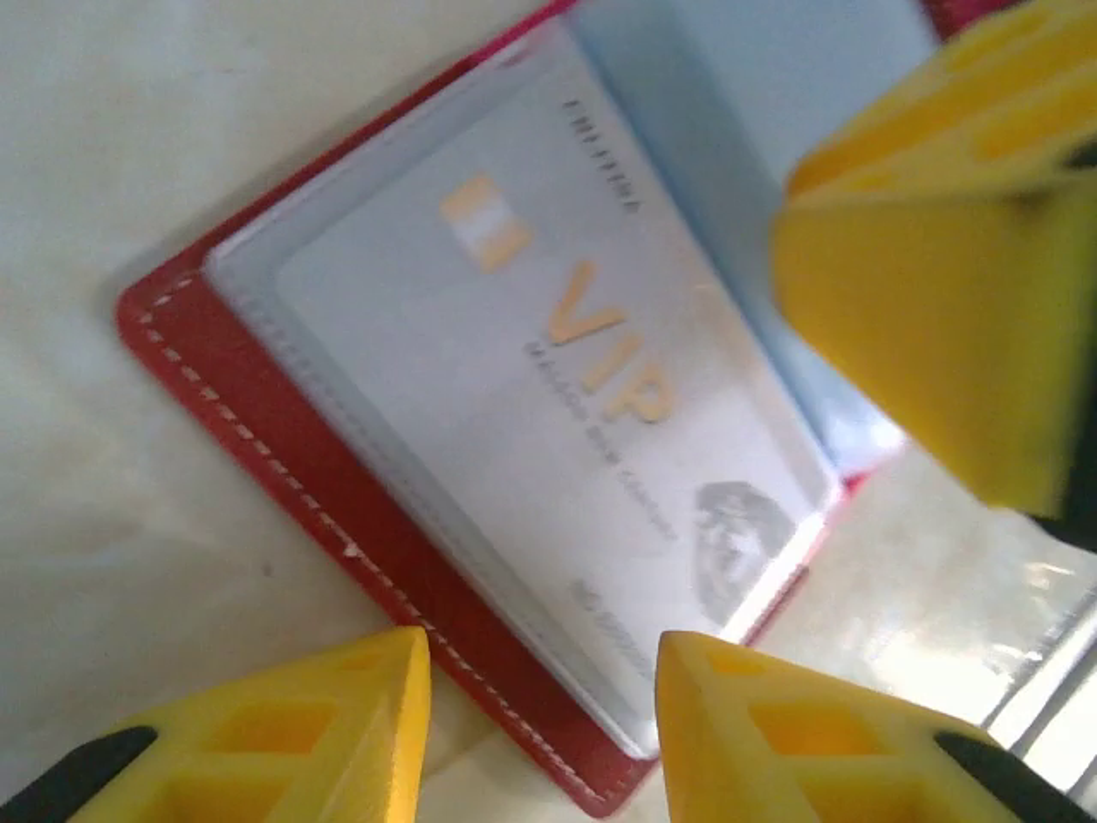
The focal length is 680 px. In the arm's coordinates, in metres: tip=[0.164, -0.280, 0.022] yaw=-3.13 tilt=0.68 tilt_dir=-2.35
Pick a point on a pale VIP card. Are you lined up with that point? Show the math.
Pale VIP card: at (489, 292)
Where the gripper would land if lowered vertically: (525, 652)
Error right in the image ≈ -0.008 m
Error up in the image ≈ 0.051 m
Image right, in the arm's axes = (cos(yaw), sin(yaw)) = (cos(-3.13), sin(-3.13)) = (-1.000, -0.012)
Image up, in the arm's axes = (-sin(yaw), cos(yaw)) = (0.012, -1.000)
Move = error right · image right + error up · image up = -0.008 · (-1.000, -0.012) + 0.051 · (0.012, -1.000) = (0.009, -0.051) m
Goal = tip + move = (0.164, -0.280) + (0.009, -0.051) = (0.173, -0.331) m
Length of the move = √(0.009² + (-0.051)²) = 0.052 m
Lined up (within 0.02 m)? 0.052 ≥ 0.02, so no
